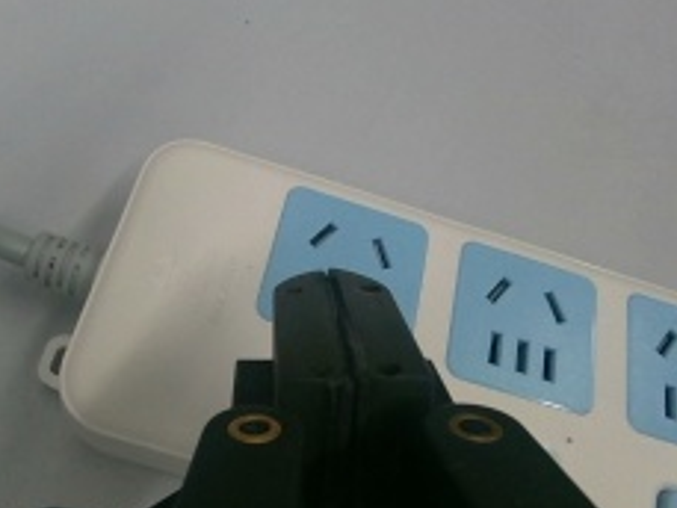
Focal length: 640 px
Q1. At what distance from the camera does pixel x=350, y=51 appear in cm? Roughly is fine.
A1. 21

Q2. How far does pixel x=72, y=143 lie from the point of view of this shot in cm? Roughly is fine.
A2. 17

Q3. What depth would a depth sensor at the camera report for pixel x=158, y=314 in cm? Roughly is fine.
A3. 13

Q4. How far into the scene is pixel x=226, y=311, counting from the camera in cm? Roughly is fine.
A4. 13

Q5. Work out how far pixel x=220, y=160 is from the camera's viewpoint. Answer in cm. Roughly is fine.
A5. 15

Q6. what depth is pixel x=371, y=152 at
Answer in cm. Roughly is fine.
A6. 20

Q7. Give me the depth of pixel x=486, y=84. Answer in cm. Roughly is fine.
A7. 22

